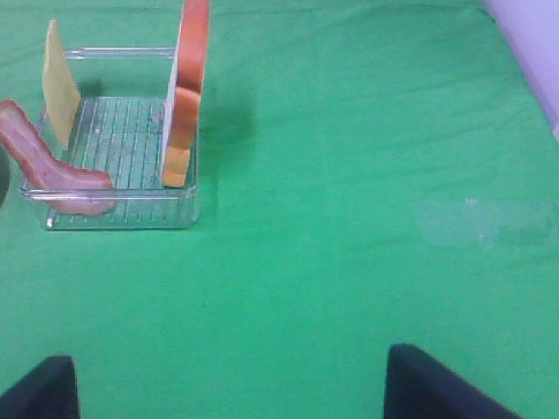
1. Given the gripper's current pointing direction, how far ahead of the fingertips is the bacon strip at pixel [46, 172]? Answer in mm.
339 mm.
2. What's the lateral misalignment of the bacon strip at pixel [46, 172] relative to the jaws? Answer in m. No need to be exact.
0.13 m left.
